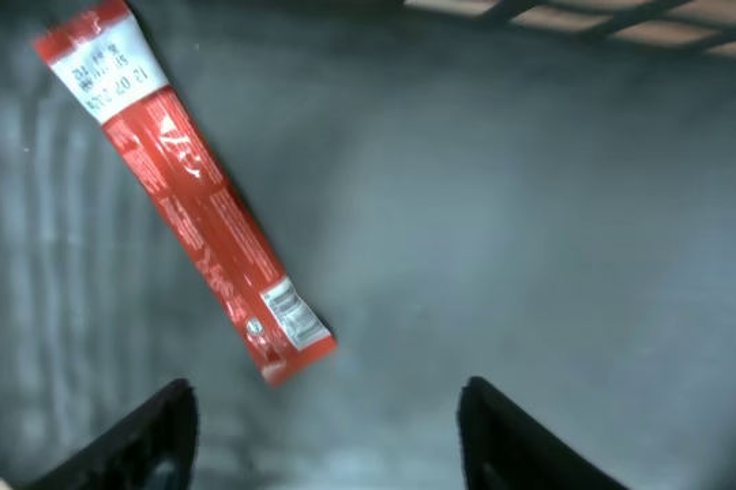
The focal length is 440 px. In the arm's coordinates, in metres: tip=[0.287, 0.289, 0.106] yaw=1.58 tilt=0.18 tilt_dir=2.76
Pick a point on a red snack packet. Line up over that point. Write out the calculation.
Red snack packet: at (94, 52)
Where the gripper would land: (314, 265)
Offset right in the picture: about -0.075 m
Offset up in the picture: about 0.080 m
Picture right, in the arm's axes = (cos(yaw), sin(yaw)) = (cos(1.58), sin(1.58)) = (-0.009, 1.000)
Picture up, in the arm's axes = (-sin(yaw), cos(yaw)) = (-1.000, -0.009)
Move = offset right * picture right + offset up * picture up = -0.075 * (-0.009, 1.000) + 0.080 * (-1.000, -0.009) = (-0.079, -0.076) m
New position = tip + move = (0.287, 0.289) + (-0.079, -0.076) = (0.208, 0.213) m
Length of the move = sqrt((-0.079)^2 + (-0.076)^2) = 0.110 m
Already lined up (within 0.02 m)? 0.110 >= 0.02, so no
